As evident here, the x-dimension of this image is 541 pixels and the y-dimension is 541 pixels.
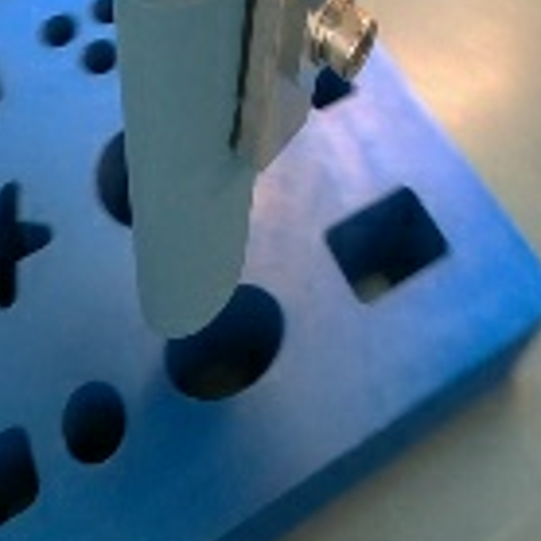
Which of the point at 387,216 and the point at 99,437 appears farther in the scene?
the point at 387,216

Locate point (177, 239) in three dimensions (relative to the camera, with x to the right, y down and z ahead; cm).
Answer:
(-2.4, -0.6, 15.7)

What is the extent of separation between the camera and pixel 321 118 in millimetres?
269

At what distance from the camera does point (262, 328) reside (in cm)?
24.9

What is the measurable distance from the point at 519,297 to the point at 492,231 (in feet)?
0.074

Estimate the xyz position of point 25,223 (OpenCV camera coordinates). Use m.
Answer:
(-0.099, -0.014, 0.235)

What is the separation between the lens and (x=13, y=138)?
250 millimetres

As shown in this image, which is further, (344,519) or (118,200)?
(118,200)

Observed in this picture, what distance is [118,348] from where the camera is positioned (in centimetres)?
21.7

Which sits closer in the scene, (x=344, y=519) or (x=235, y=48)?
(x=235, y=48)

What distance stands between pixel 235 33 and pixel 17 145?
0.554 ft

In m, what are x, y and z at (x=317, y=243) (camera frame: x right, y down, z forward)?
(0.017, -0.008, 0.243)

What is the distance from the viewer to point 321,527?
0.817 ft

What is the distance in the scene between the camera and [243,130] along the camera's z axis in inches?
5.27

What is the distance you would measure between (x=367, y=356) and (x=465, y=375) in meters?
0.035

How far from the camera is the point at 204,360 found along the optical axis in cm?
26.0

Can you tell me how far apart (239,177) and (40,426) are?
0.341 ft

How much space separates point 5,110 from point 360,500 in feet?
0.638

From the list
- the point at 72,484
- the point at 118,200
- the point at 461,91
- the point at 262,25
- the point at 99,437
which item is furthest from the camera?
the point at 461,91

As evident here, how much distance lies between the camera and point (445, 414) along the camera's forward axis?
0.261m

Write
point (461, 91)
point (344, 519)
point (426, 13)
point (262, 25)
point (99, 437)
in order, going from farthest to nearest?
point (426, 13)
point (461, 91)
point (344, 519)
point (99, 437)
point (262, 25)

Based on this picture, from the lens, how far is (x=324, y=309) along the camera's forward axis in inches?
9.12

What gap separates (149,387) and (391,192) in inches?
4.52
